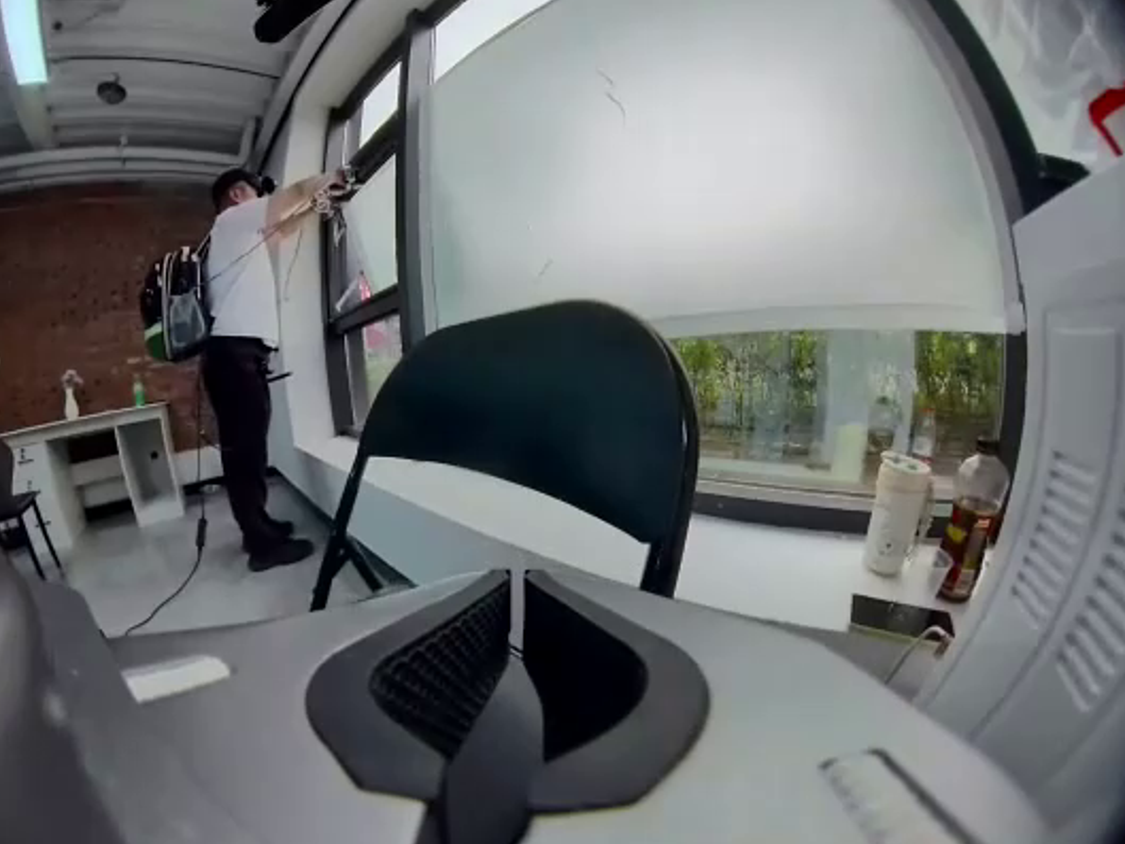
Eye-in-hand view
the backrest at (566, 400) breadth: 6 inches
